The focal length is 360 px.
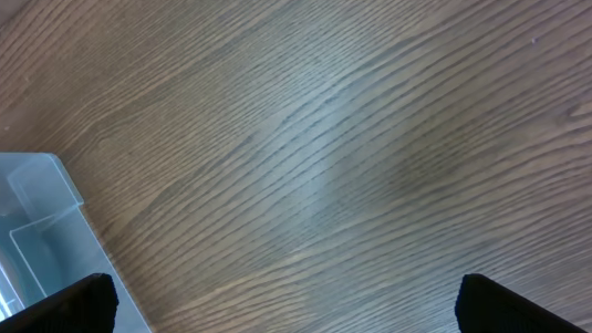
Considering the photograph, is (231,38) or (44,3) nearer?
(231,38)

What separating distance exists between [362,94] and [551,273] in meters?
0.22

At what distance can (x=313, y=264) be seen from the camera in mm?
354

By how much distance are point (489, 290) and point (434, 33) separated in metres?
0.27

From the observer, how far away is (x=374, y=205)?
1.101 feet

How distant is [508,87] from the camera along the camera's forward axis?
0.992 feet

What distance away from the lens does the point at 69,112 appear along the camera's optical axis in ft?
1.26

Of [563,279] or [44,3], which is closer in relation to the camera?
[563,279]

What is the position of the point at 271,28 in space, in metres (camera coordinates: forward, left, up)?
(0.332, 0.023, 0.129)

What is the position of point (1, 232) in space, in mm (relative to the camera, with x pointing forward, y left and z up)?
(318, 272, -61)

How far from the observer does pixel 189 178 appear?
14.44 inches

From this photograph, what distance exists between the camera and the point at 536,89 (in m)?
0.30

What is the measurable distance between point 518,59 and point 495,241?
15.6cm

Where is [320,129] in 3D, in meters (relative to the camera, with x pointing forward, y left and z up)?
(0.336, -0.022, 0.034)

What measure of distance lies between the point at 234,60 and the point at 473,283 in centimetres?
30.2

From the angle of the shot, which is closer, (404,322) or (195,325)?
(404,322)

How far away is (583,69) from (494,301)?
0.30m

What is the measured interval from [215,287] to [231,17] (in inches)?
10.78

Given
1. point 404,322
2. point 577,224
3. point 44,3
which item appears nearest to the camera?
point 577,224

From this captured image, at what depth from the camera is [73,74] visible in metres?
0.38

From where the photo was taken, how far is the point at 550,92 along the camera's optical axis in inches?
11.70

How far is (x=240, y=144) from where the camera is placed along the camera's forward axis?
352 millimetres

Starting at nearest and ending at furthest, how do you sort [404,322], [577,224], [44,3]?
[577,224] → [404,322] → [44,3]
